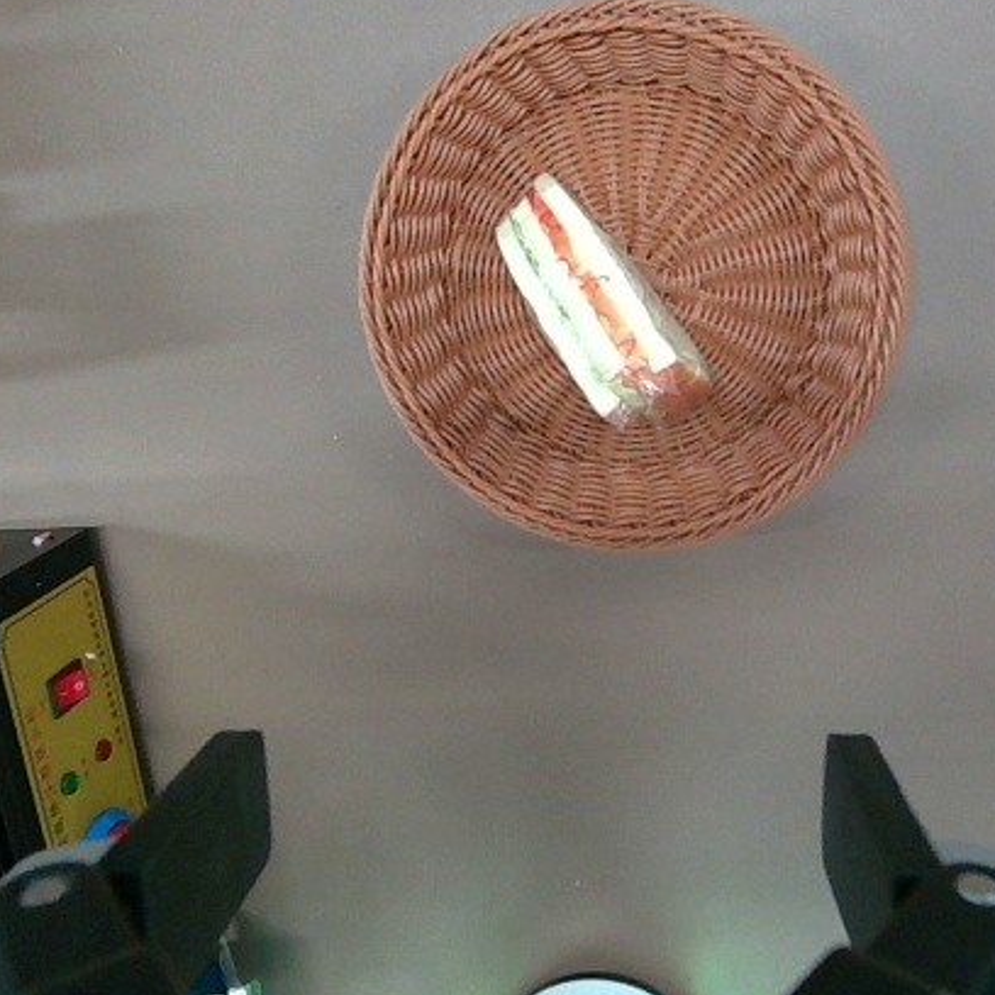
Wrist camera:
[request] does the gripper need to shift left to line up with the reddish-brown wicker basket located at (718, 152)
[reply] no
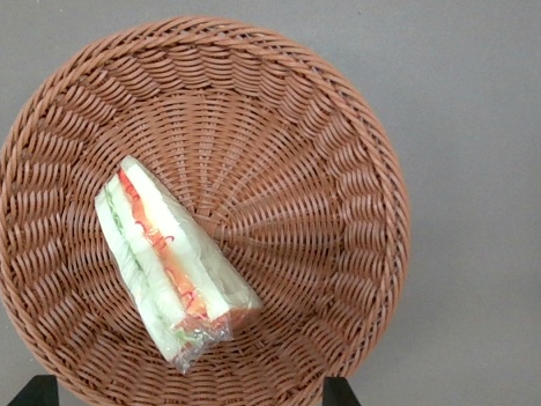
[request] does the gripper need to shift left to line up with the basket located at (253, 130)
[reply] no
